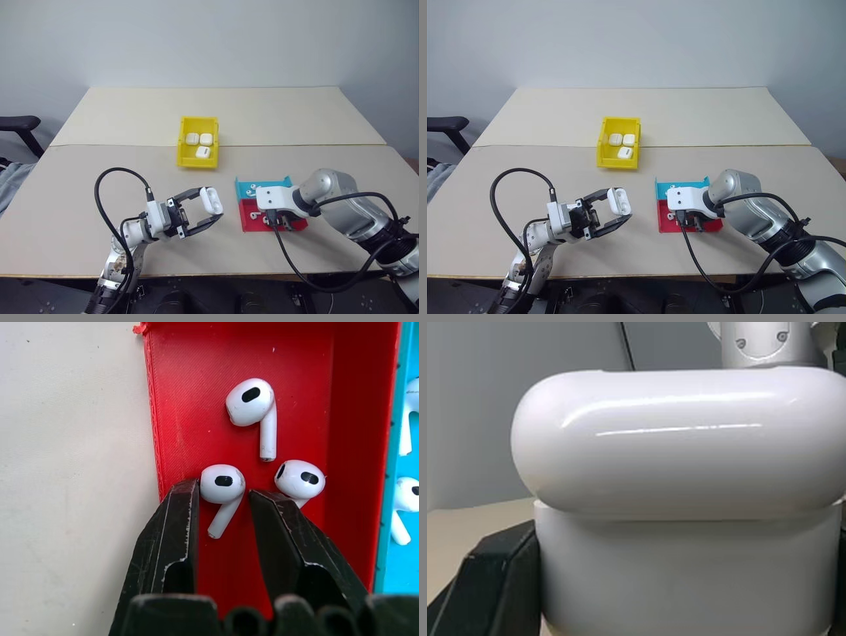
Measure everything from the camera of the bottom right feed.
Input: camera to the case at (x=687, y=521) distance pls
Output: 84 millimeters.
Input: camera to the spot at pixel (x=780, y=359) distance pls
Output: 244 millimeters.
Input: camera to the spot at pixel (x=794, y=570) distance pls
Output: 84 millimeters.
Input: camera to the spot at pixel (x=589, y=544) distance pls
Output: 86 millimeters.
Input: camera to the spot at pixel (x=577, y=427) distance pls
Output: 74 millimeters.
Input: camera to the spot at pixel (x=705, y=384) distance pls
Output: 76 millimeters.
